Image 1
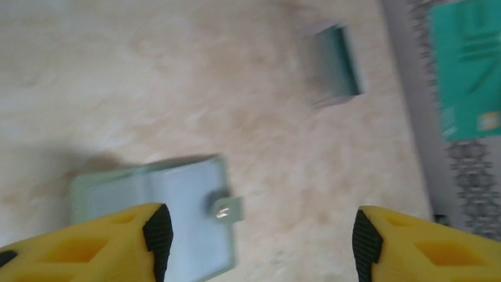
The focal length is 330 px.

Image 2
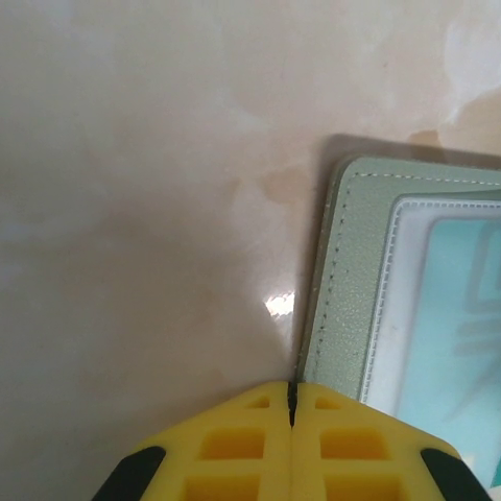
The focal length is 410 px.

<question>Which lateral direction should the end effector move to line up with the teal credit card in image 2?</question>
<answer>right</answer>
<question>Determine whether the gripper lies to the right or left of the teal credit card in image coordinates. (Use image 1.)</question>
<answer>left</answer>
